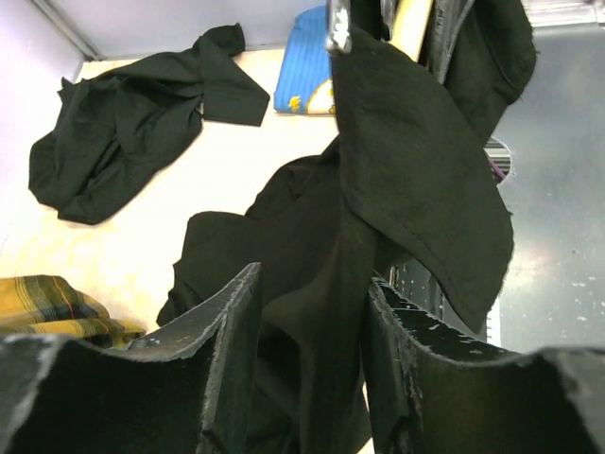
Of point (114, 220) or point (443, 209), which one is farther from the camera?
point (114, 220)

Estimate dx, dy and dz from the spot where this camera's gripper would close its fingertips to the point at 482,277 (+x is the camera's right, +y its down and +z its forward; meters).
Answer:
(0.078, 0.003, 0.015)

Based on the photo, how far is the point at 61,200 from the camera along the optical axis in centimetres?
63.1

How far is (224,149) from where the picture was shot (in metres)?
0.65

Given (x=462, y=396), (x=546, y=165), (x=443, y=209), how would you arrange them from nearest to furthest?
(x=462, y=396)
(x=443, y=209)
(x=546, y=165)

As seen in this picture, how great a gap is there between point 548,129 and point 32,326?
0.69m

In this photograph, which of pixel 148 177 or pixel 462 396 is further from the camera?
pixel 148 177

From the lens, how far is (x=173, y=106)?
0.68 meters

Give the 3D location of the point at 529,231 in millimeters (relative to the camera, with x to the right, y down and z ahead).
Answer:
(297, 5, 488)

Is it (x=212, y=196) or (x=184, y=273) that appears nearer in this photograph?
(x=184, y=273)

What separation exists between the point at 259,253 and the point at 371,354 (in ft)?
1.43

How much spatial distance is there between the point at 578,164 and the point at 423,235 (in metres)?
0.51

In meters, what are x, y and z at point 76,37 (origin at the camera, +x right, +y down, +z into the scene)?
(-0.519, -0.427, 0.820)

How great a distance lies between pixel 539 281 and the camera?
0.46 m

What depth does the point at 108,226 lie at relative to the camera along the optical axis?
2.120ft

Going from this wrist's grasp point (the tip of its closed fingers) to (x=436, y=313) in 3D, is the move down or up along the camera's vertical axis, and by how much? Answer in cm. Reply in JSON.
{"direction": "down", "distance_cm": 9.3}

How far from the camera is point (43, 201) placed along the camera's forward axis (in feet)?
2.20

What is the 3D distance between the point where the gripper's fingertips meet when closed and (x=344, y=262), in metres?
0.04

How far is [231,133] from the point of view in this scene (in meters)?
0.66

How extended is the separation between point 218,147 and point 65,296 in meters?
0.34

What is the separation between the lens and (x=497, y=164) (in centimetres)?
53.1

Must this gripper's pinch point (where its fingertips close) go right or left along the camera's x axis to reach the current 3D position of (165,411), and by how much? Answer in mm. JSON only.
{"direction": "left", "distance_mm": 23}

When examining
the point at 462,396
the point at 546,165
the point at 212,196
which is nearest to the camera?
the point at 462,396

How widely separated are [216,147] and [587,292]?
590 millimetres

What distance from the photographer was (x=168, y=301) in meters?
0.55

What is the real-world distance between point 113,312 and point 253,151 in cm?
34.7

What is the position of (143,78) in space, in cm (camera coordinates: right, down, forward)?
(-29.9, -27.0, 66.6)
